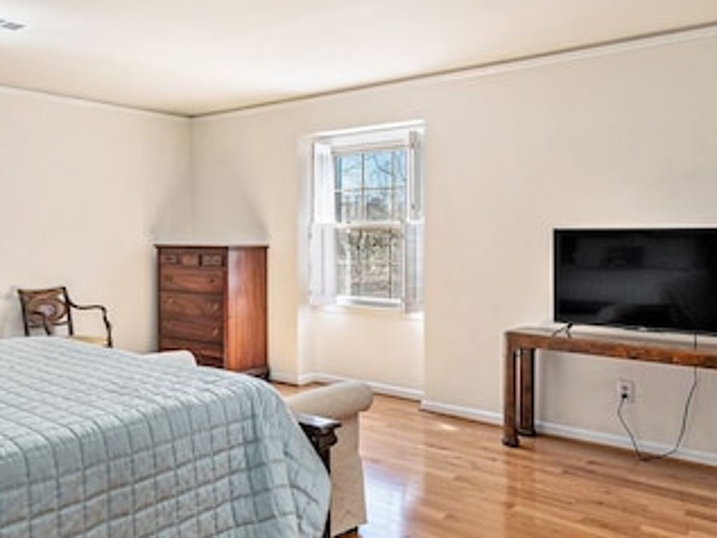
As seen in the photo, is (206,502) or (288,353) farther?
(288,353)

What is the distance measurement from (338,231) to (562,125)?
6.95 ft

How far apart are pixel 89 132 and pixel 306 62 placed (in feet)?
7.34

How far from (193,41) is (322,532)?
2.81 metres

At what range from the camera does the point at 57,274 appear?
219 inches

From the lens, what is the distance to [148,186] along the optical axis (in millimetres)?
6292

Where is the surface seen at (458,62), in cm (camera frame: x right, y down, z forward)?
(65, -139, 480)

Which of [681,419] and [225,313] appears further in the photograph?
[225,313]

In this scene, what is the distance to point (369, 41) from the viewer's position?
4.19 meters

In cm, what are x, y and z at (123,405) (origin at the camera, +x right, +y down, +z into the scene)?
(-69, 40, 208)

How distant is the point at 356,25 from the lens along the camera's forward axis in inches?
152

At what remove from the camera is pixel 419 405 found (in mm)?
5549

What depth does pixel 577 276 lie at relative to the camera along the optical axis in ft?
14.7

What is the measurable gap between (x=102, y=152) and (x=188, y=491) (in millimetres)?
4441

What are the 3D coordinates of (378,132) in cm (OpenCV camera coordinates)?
(15, -111, 576)

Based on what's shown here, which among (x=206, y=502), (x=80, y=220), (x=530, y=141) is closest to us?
(x=206, y=502)

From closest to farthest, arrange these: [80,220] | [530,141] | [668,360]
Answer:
1. [668,360]
2. [530,141]
3. [80,220]

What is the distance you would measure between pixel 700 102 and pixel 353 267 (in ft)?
9.35

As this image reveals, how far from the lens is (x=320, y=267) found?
618cm

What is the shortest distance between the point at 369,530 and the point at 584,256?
2108 millimetres

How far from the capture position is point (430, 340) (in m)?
5.38

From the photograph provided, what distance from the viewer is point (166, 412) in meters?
2.10

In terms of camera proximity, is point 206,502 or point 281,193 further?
point 281,193
